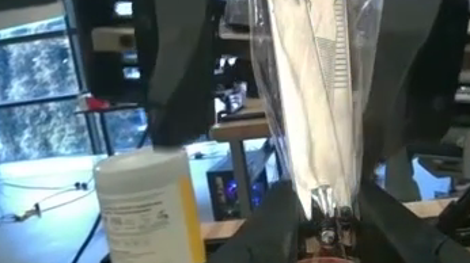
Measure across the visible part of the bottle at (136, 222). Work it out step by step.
True size: about 9.9 cm
Edge pixels: (104, 228), (195, 212)
Size in pixels = sqrt((195 - 104)^2 + (228 - 212)^2) = 92 px
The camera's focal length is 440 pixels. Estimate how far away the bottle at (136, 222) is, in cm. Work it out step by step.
Distance = focal length * true size / size in pixels = 440 * 9.9 / 92 = 47.3 cm
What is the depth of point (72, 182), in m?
4.378
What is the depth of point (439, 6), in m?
0.145
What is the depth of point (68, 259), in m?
2.922
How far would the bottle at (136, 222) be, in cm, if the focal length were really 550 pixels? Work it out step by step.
Distance = focal length * true size / size in pixels = 550 * 9.9 / 92 = 59.2 cm
